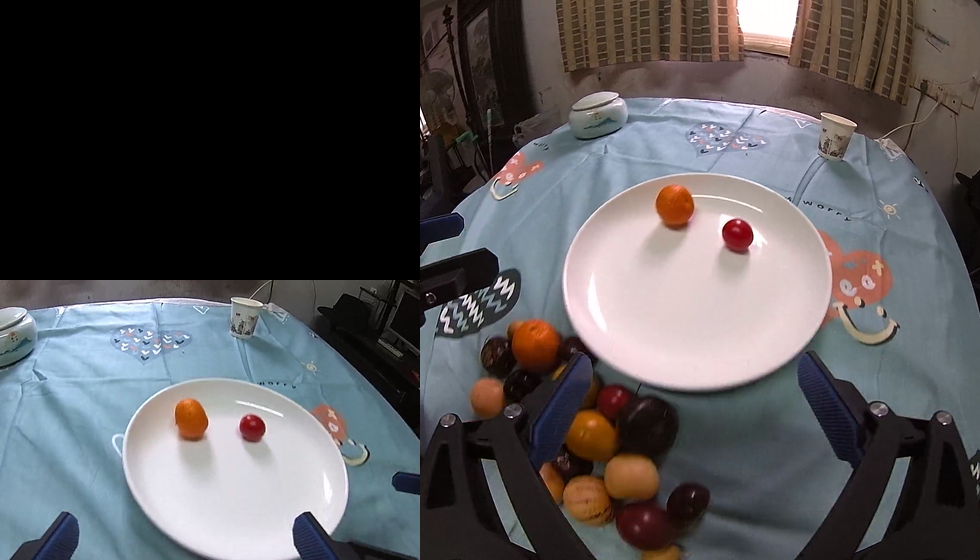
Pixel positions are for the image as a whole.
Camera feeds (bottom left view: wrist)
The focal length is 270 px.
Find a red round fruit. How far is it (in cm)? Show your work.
Position in the image: (252, 427)
Endpoints: (239, 422), (264, 434)
Apparent size = sqrt((264 - 239)^2 + (434 - 422)^2) = 28 px
True size ≈ 3.5 cm
Depth = focal length * true size / apparent size = 270 * 3.5 / 28 = 33.8 cm
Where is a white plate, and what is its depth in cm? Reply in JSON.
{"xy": [228, 491], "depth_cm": 27.8}
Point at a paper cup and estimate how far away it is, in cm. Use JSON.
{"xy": [245, 317], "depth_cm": 52.8}
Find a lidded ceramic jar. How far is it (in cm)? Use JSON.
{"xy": [5, 336], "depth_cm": 37.6}
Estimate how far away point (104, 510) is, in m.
0.252
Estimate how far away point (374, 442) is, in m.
0.361
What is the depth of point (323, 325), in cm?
125.0
